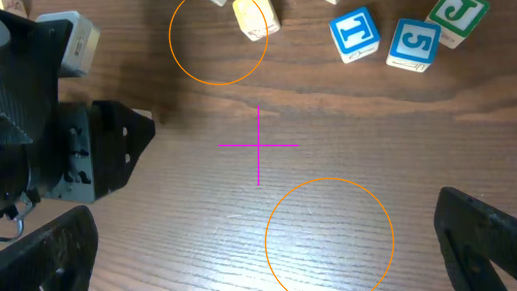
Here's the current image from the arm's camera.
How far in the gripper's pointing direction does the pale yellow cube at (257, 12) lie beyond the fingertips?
Approximately 21.7 cm.

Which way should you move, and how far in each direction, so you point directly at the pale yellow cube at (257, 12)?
0.1 cm right, 2.3 cm up.

